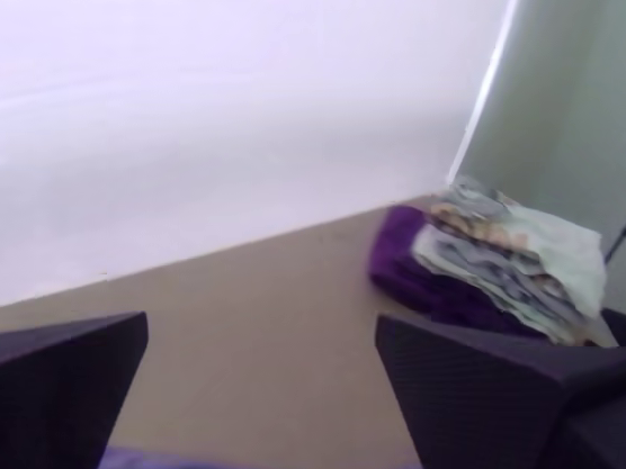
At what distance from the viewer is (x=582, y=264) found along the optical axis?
46.3 centimetres

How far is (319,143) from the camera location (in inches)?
28.17

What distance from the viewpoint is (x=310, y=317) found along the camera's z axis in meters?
0.499

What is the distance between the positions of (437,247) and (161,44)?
17.96 inches

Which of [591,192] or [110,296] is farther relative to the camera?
[591,192]

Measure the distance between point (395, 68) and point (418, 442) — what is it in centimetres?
74.6

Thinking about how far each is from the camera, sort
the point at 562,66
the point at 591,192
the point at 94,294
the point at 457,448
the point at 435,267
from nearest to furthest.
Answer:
the point at 457,448 < the point at 94,294 < the point at 435,267 < the point at 562,66 < the point at 591,192

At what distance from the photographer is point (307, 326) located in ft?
1.601

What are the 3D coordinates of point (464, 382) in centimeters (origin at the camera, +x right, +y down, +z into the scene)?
(3.1, 3.0, 7.0)

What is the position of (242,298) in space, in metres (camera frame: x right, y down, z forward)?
(-0.091, 0.085, 0.499)

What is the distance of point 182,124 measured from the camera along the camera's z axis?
20.58 inches

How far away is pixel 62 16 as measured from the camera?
327mm

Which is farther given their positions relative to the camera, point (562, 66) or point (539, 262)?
point (562, 66)

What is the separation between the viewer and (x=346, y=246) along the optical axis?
0.630m

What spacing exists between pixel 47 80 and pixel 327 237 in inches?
18.82

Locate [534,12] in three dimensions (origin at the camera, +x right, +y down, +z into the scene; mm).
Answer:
(702, -656, 903)

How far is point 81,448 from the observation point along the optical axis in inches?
2.44

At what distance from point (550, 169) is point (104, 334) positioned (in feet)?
6.737

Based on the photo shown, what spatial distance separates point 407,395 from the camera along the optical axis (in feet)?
0.304

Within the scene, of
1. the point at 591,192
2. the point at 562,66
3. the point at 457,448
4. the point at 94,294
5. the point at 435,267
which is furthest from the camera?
the point at 591,192

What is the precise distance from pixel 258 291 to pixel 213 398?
0.171m

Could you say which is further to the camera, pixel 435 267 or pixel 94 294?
pixel 435 267

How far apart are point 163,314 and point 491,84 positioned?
98.2 cm
